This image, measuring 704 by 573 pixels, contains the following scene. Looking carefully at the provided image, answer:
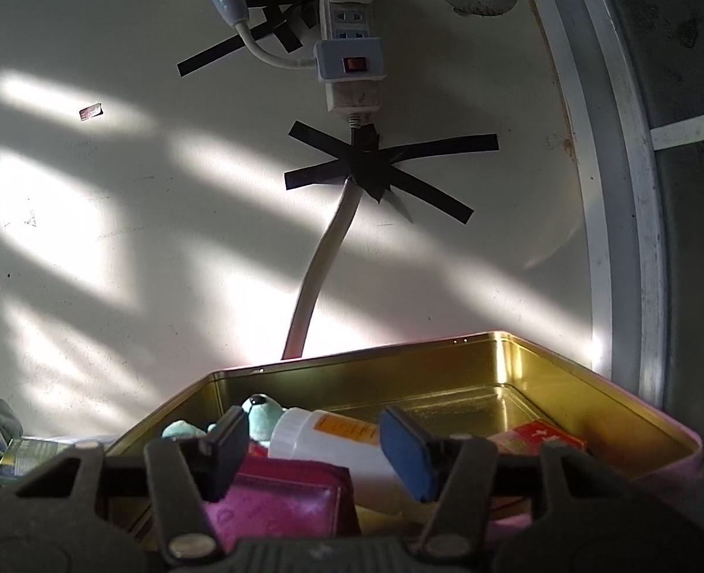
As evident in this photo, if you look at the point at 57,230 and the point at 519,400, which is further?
the point at 57,230

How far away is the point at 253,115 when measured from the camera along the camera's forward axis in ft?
1.410

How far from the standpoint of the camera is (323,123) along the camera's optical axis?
434 millimetres

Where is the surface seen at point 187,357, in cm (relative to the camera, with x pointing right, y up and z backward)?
(-18.1, -7.7, -44.9)

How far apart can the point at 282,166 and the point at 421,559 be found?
16.74 inches

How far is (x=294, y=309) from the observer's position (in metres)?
0.450

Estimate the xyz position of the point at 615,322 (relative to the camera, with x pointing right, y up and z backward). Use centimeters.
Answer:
(30.4, -3.6, -43.0)

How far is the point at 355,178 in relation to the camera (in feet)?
1.425

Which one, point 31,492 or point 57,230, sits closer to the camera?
point 31,492

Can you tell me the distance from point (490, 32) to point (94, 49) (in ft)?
1.571

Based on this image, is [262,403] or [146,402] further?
[146,402]

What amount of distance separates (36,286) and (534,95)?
64.1 centimetres

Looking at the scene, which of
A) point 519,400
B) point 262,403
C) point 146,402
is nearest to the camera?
point 262,403

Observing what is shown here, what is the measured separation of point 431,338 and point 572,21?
1.358ft

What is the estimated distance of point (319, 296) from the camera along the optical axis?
0.451 meters

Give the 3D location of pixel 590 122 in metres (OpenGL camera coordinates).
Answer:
(0.266, 0.184, -0.404)

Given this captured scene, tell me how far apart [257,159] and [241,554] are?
42.8cm

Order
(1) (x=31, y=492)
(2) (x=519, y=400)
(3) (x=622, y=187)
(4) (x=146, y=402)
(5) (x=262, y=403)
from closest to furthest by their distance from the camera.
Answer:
(1) (x=31, y=492) → (5) (x=262, y=403) → (2) (x=519, y=400) → (3) (x=622, y=187) → (4) (x=146, y=402)

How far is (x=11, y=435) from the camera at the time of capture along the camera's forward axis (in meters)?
0.330

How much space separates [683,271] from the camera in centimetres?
36.0

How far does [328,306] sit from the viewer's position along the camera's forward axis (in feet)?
1.484

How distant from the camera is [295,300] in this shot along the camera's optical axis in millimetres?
449

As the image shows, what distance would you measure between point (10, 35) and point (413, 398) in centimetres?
72.4
